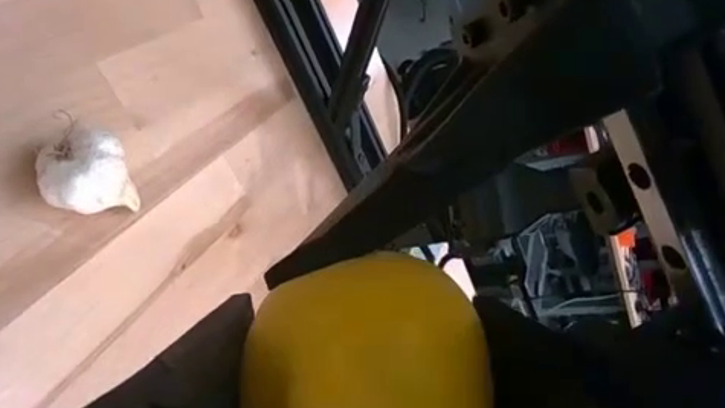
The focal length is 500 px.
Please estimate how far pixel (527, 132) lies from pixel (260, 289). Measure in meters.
0.320
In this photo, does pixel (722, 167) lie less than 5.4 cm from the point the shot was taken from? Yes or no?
No.
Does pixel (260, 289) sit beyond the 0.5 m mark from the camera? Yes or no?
No.
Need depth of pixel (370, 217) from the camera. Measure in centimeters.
9.9
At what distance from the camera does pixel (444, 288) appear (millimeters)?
94
